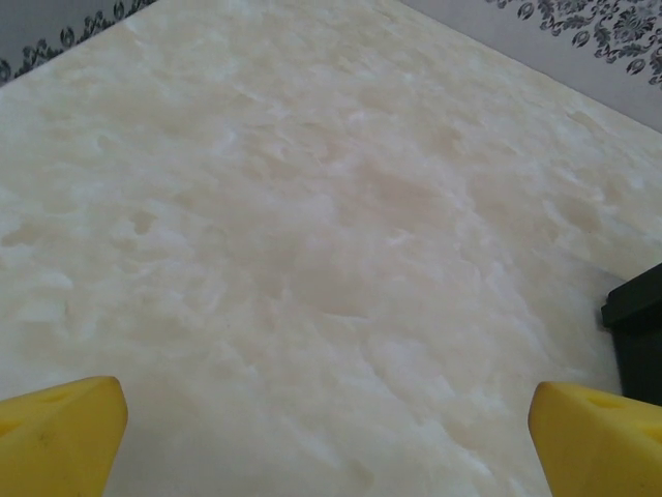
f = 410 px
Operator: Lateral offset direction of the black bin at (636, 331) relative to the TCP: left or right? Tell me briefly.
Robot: The answer is right.
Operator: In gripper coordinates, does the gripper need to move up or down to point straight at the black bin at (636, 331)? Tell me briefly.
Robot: The gripper should go down.
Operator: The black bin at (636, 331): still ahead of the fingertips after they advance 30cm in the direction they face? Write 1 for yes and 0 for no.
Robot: 0
